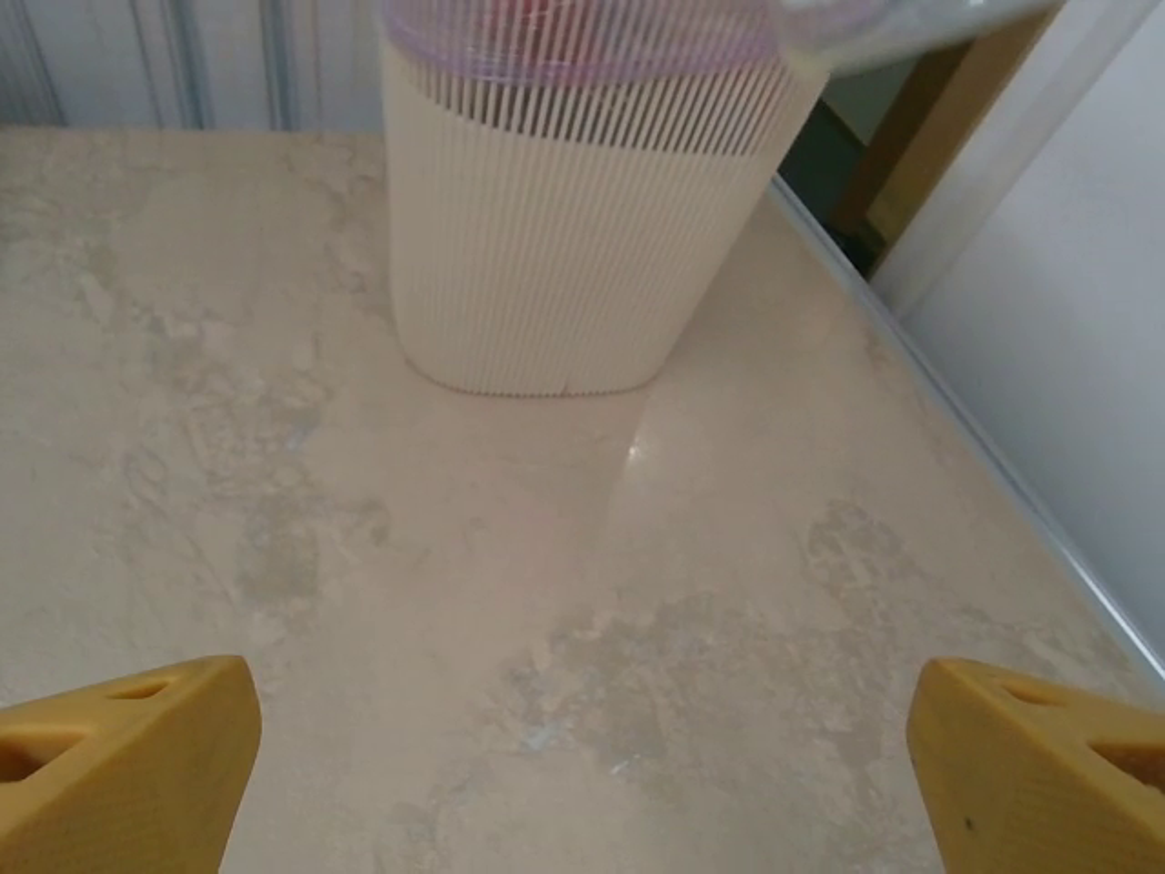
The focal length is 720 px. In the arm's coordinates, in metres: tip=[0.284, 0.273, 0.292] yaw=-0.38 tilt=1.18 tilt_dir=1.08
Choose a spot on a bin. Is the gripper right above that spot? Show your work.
Bin: at (588, 150)
Where the gripper would land: below the image
Error right in the image ≈ 0.021 m
Error up in the image ≈ 0.274 m
Image right, in the arm's axes = (cos(yaw), sin(yaw)) = (cos(-0.38), sin(-0.38)) = (0.929, -0.371)
Image up, in the arm's axes = (-sin(yaw), cos(yaw)) = (0.371, 0.929)
Move = error right * image right + error up * image up = 0.021 * (0.929, -0.371) + 0.274 * (0.371, 0.929) = (0.121, 0.247) m
New position = tip + move = (0.284, 0.273) + (0.121, 0.247) = (0.405, 0.520) m
Distance to move = sqrt(0.121^2 + 0.247^2) = 0.275 m
Lined up (within 0.02 m)? 0.275 >= 0.02, so no
